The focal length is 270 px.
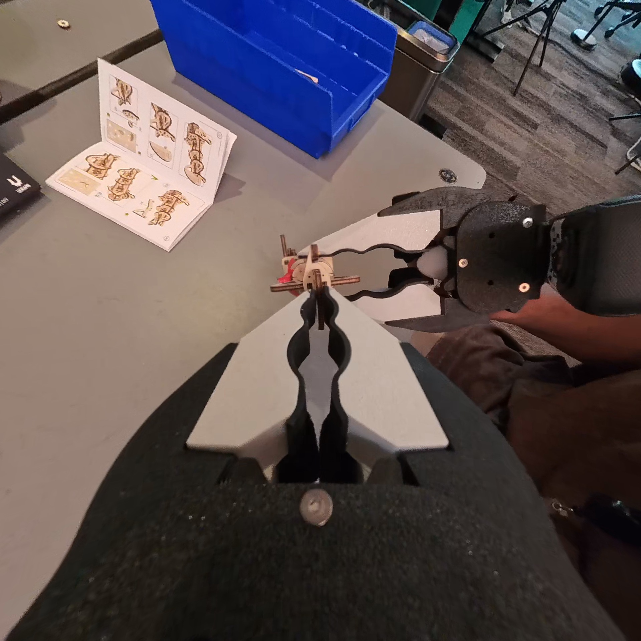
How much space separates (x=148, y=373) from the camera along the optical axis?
278 mm

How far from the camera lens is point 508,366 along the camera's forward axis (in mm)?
387

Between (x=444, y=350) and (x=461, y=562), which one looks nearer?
(x=461, y=562)

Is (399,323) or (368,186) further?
(368,186)

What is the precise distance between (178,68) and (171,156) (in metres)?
0.197

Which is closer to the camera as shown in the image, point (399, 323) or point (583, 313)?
point (399, 323)

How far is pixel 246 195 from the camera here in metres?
0.375

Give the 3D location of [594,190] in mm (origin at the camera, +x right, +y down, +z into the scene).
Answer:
(1720, -817, 1686)

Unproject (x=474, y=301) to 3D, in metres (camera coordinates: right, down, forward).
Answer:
(0.105, -0.013, 0.183)

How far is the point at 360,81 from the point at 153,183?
15.53 inches

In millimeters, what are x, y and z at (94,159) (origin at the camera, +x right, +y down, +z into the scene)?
(-283, -202, 338)

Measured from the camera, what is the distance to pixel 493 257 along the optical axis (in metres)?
0.175

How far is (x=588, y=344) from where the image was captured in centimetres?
28.8

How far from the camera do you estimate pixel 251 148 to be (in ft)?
1.324

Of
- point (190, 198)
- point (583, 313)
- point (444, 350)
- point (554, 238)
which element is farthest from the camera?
point (444, 350)

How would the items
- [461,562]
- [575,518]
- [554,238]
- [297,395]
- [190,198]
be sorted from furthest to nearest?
[190,198], [575,518], [554,238], [297,395], [461,562]

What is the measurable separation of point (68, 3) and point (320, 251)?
63.9 cm

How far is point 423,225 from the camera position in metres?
0.180

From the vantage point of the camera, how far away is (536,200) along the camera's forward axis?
1.539m

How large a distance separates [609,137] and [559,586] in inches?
122.15

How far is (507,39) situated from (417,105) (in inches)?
70.50

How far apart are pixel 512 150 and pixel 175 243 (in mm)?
2113

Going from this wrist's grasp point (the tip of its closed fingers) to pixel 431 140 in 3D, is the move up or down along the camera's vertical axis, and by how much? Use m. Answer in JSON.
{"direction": "up", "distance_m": 0.320}

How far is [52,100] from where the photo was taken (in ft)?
1.180

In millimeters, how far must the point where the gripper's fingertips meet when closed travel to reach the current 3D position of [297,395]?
84

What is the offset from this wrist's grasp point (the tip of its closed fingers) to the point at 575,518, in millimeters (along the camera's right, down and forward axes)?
(223, 187, 82)

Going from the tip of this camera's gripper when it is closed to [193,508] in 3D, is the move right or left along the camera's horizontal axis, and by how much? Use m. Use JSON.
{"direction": "left", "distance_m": 0.023}
